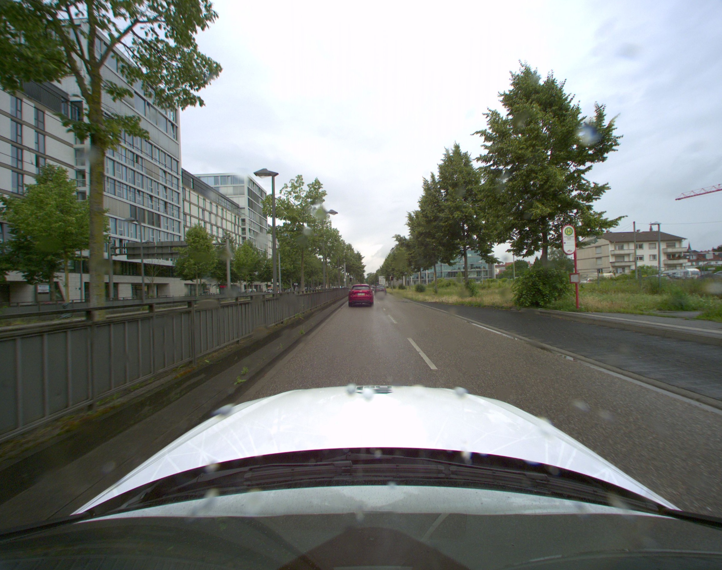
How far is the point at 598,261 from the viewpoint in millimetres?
67788

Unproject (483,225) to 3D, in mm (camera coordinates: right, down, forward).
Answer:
(8522, -4184, 19648)

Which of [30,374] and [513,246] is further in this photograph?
[513,246]

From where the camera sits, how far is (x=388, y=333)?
28.2 feet

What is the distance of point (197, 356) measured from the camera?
3.98 metres

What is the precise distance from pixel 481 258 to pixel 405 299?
9.56 metres

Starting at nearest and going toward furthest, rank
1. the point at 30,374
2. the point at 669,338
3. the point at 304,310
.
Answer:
the point at 30,374
the point at 669,338
the point at 304,310

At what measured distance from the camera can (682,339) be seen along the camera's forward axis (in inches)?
237

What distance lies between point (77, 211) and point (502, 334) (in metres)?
19.7

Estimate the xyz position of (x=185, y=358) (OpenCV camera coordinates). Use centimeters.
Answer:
(-251, 102, 376)

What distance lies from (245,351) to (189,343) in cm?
156

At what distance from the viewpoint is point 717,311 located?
318 inches

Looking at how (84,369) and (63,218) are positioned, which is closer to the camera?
(84,369)

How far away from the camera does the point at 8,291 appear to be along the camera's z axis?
31.9 metres

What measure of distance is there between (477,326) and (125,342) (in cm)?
951

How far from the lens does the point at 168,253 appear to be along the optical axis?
28237mm

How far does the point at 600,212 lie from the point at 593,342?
7620mm

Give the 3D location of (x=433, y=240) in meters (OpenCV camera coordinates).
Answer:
(5.50, -3.49, 22.02)

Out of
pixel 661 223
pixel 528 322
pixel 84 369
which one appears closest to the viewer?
pixel 84 369

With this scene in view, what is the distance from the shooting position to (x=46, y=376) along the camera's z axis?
2.11 meters

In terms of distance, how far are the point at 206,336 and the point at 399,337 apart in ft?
16.7

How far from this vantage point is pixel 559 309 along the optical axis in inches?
446

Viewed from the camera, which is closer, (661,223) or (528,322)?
(528,322)
